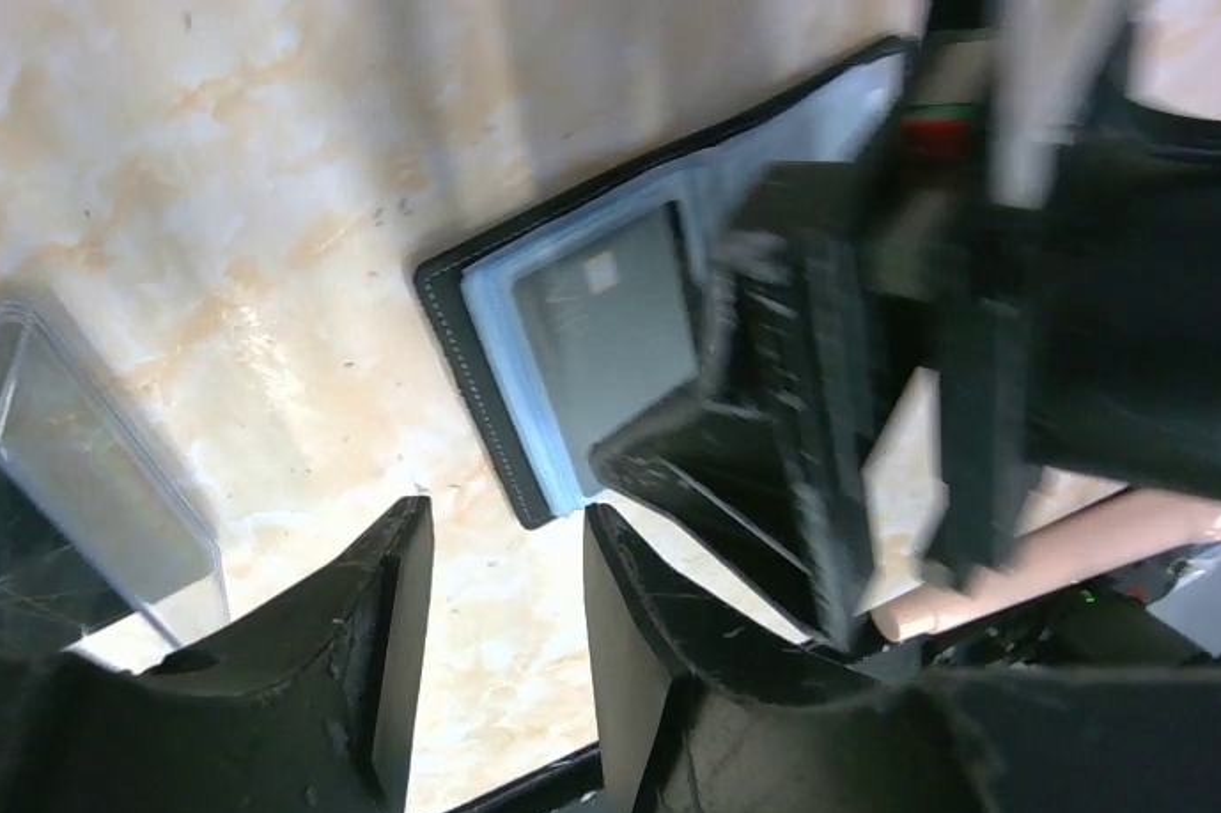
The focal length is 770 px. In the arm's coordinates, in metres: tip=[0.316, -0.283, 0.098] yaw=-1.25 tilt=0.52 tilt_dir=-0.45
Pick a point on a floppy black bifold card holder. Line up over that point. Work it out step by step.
Floppy black bifold card holder: pixel (440, 273)
Spot straight below the gripper: (395, 364)
Offset right in the picture ~ 0.012 m
Offset up in the picture ~ 0.027 m
Picture right, in the arm's axes = (cos(yaw), sin(yaw)) = (cos(-1.25), sin(-1.25)) = (0.315, -0.949)
Picture up, in the arm's axes = (-sin(yaw), cos(yaw)) = (0.949, 0.315)
Move = offset right * picture right + offset up * picture up = 0.012 * (0.315, -0.949) + 0.027 * (0.949, 0.315) = (0.029, -0.003) m
Goal = tip + move = (0.316, -0.283) + (0.029, -0.003) = (0.345, -0.286) m
Length of the move = sqrt(0.029**2 + (-0.003)**2) = 0.029 m
Lined up before the move (within 0.02 m)? 0.029 >= 0.02, so no
